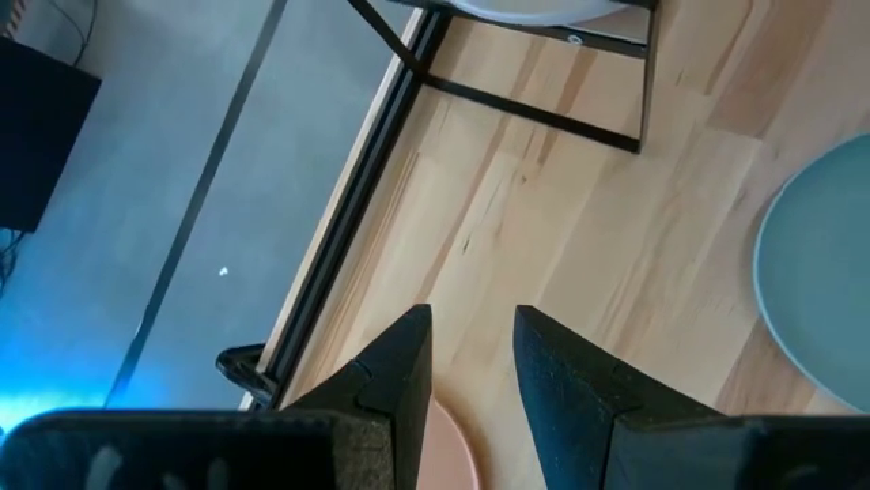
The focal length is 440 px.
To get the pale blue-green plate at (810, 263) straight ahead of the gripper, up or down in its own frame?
down
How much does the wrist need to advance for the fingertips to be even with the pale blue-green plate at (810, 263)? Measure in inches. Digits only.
6.6
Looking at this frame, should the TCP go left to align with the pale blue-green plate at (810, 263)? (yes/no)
No.
